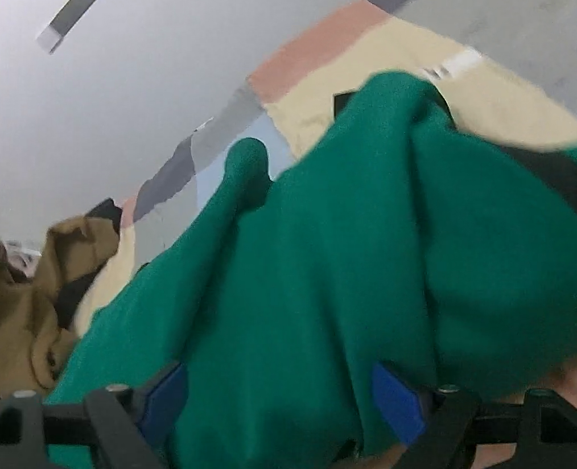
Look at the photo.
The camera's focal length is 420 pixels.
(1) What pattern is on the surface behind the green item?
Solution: Pastel colour-block stripes
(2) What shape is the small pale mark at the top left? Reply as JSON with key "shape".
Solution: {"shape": "rectangle"}
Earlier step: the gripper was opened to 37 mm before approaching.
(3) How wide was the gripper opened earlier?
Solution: The gripper was opened to 37 mm.
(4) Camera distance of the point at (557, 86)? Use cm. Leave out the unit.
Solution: 25.6
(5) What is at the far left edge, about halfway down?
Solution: It is a crumpled piece of brown fabric.
